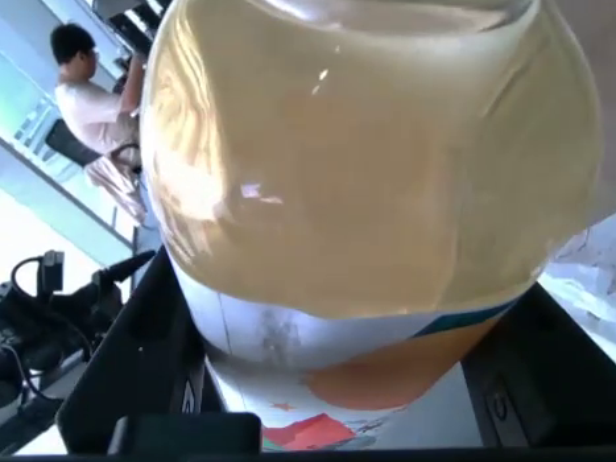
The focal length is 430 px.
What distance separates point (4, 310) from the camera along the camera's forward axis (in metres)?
0.456

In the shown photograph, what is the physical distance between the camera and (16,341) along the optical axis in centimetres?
46.6

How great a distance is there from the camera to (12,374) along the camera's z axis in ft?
1.527

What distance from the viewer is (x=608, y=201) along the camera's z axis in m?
0.594

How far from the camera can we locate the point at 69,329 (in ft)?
1.613

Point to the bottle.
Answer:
[376, 164]

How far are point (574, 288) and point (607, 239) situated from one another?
6.7 cm

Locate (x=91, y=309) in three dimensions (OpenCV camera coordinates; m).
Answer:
(-0.267, 0.097, 0.512)

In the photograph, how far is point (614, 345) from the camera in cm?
41.3

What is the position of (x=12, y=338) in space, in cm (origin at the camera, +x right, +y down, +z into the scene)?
(-33.7, 12.3, 46.5)

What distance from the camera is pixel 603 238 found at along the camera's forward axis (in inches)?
19.36

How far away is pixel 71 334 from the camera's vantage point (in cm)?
49.2
